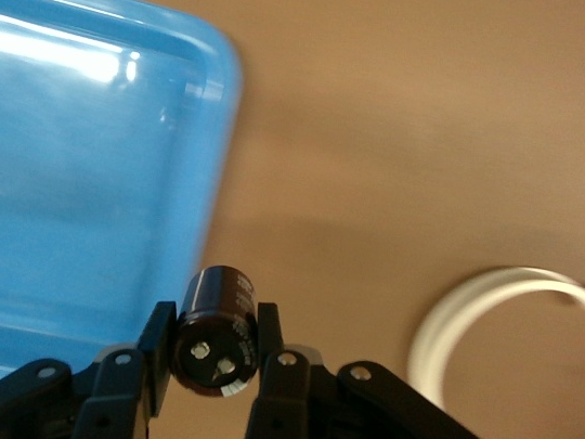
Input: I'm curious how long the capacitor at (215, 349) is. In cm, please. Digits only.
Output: 5.0
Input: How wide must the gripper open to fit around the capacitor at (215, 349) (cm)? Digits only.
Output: 2.6
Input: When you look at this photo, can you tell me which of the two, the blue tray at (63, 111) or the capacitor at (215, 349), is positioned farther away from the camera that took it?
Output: blue tray
